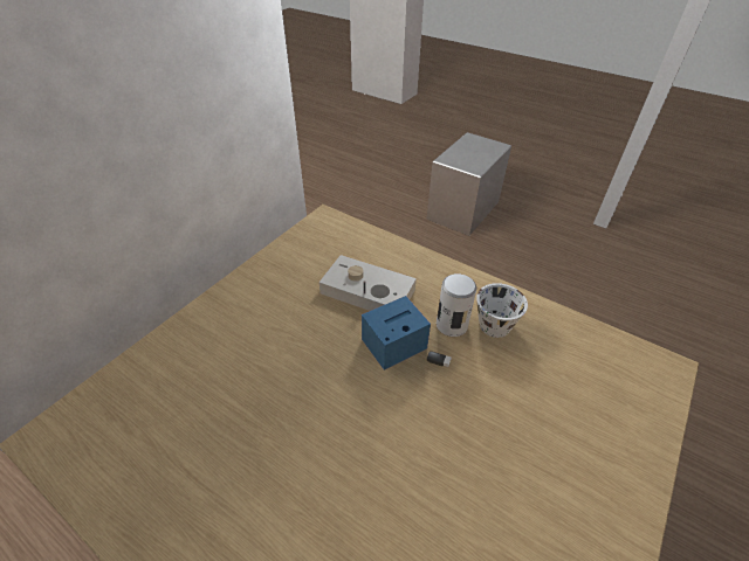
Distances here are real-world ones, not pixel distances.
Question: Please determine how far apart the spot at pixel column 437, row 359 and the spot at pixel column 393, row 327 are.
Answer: 11 cm

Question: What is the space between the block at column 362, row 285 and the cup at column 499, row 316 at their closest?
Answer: 14 cm

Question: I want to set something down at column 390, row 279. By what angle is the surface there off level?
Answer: 1°

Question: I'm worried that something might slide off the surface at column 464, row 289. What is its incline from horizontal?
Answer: 2°

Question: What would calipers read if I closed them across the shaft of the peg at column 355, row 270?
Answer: 3 cm

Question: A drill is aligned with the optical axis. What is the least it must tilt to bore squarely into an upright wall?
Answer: 44°

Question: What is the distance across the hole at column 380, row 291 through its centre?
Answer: 4 cm

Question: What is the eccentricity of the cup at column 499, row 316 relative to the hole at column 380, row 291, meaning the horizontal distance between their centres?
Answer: 25 cm

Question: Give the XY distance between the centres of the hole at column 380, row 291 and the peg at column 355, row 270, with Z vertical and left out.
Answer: 7 cm

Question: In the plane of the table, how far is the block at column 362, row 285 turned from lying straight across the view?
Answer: 25°

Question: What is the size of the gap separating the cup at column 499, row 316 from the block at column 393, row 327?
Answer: 11 cm

